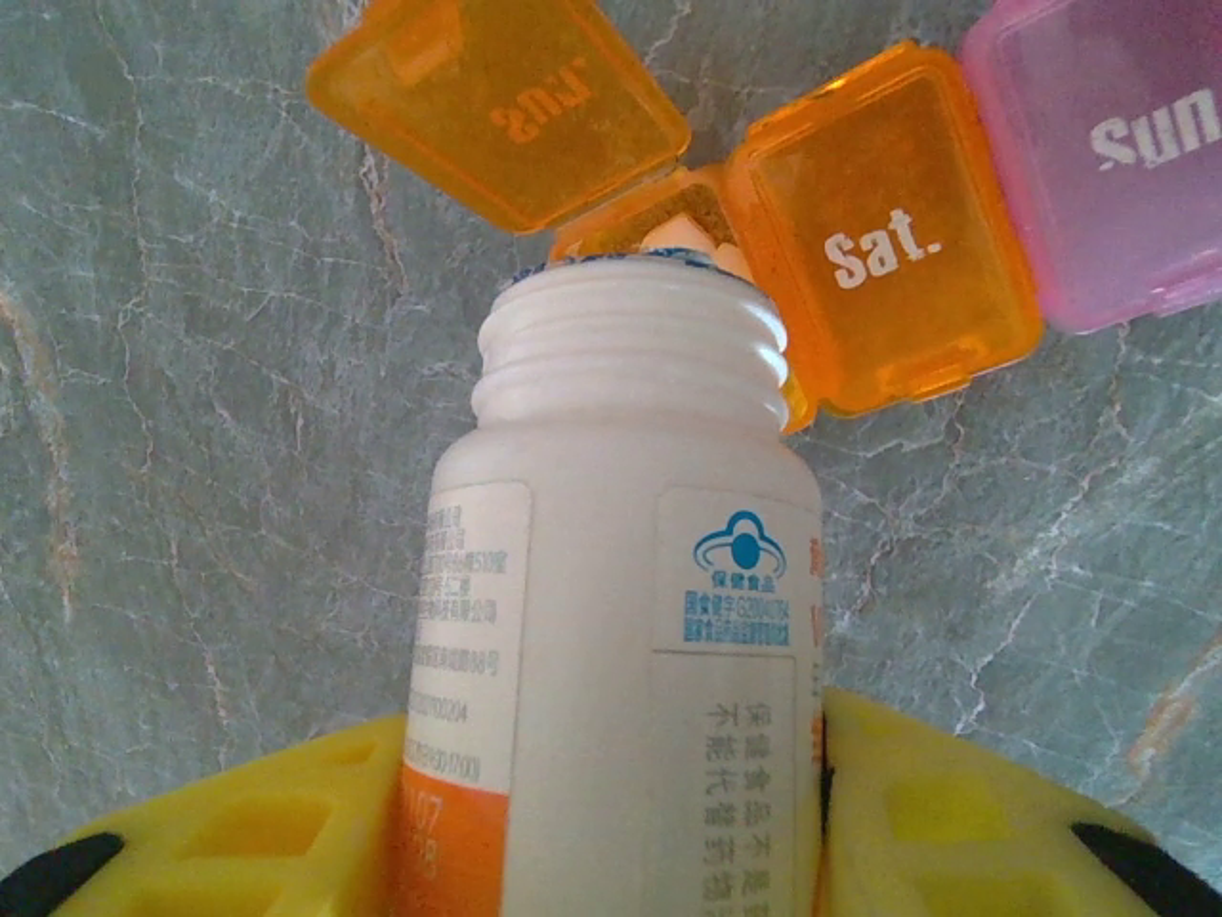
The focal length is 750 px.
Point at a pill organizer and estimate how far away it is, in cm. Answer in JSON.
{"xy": [1096, 90], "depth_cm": 8.0}
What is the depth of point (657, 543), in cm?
6.5
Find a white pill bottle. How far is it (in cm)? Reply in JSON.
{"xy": [613, 749], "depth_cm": 6.1}
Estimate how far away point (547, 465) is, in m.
0.067
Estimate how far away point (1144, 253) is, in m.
0.085
